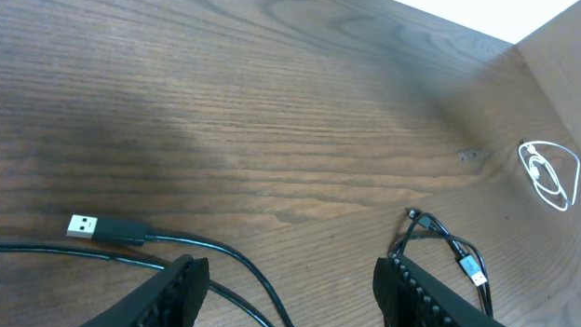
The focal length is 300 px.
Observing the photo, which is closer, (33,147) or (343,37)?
(33,147)

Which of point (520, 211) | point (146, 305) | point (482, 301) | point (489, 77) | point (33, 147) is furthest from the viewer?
point (489, 77)

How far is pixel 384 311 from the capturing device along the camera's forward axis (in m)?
0.091

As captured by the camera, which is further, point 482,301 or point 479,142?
point 479,142

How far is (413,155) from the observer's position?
1.241 feet

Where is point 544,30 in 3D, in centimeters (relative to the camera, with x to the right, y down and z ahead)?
(66.6, -34.9, 77.9)

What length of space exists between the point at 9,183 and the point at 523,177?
0.658 m

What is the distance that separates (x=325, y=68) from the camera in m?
0.361

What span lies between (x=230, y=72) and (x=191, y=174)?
11.3 cm

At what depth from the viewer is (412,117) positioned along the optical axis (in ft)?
1.354

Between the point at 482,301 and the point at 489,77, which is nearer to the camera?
the point at 482,301

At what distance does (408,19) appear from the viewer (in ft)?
1.798

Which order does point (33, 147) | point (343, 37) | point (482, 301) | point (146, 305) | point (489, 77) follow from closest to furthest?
point (146, 305)
point (33, 147)
point (482, 301)
point (343, 37)
point (489, 77)

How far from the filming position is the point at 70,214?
7.00 inches

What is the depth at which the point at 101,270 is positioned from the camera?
17.4 centimetres

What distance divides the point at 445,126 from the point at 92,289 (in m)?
0.463

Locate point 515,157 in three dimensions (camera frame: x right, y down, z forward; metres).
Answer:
(0.402, -0.010, 0.531)

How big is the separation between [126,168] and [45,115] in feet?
0.191

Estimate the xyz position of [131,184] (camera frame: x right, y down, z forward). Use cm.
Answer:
(-10.6, 1.4, 20.1)

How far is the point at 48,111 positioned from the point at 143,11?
0.124 metres

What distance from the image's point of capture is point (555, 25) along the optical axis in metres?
0.759

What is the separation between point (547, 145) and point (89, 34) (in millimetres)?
825

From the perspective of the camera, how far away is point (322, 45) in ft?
1.237
